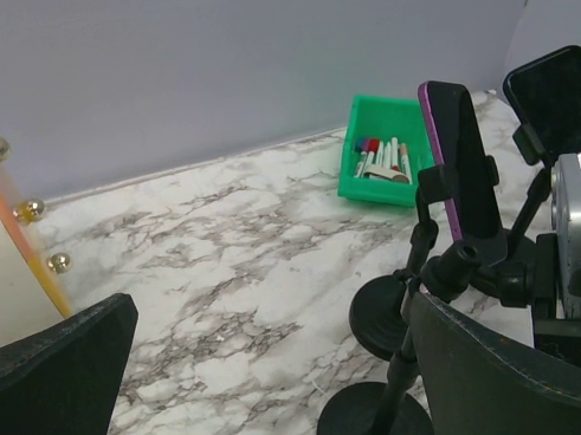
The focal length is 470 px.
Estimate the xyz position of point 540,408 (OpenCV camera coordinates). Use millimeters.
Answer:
(39, 30, 70)

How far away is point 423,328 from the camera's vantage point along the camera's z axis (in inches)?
5.28

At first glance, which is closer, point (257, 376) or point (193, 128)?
point (257, 376)

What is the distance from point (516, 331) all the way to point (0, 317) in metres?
0.508

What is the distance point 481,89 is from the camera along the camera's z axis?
0.906 m

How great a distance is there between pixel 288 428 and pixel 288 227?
0.896 feet

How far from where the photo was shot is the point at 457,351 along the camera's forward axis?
0.348 feet

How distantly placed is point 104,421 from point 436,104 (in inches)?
11.99

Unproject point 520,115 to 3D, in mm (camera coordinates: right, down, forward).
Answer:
(206, -92, 418)

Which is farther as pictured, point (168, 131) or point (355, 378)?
point (168, 131)

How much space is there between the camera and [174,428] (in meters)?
0.430

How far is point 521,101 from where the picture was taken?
16.38 inches

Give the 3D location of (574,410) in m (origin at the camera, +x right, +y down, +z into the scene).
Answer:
(0.039, 0.027, 0.061)

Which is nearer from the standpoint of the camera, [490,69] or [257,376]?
[257,376]

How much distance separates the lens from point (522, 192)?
0.686 m

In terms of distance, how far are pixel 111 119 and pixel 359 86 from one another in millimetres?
392

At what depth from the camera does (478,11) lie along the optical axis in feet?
2.570

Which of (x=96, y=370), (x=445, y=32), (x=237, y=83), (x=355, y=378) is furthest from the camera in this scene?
(x=445, y=32)

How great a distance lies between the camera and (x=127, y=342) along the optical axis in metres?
0.141

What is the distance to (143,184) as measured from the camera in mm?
694

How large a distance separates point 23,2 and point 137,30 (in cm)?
12.3

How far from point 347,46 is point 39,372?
0.707m

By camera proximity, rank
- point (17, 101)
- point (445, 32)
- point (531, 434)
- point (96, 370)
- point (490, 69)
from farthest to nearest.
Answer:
point (490, 69) → point (445, 32) → point (17, 101) → point (96, 370) → point (531, 434)
